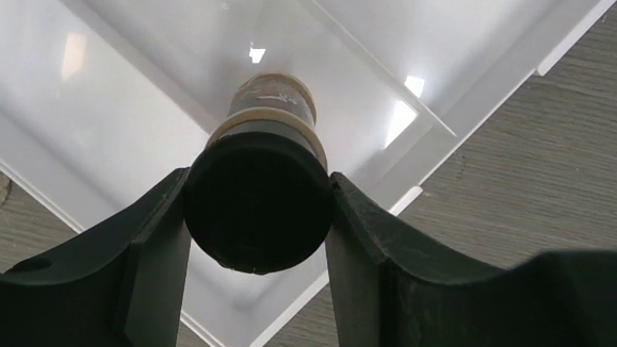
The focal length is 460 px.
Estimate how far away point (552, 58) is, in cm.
20.7
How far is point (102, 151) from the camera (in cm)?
26.3
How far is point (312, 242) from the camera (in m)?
0.125
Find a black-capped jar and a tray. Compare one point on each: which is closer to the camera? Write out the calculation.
Black-capped jar: at (258, 217), depth ~ 12.4 cm
Tray: at (32, 4), depth ~ 24.9 cm
Depths: 12.4 < 24.9
Closer: black-capped jar
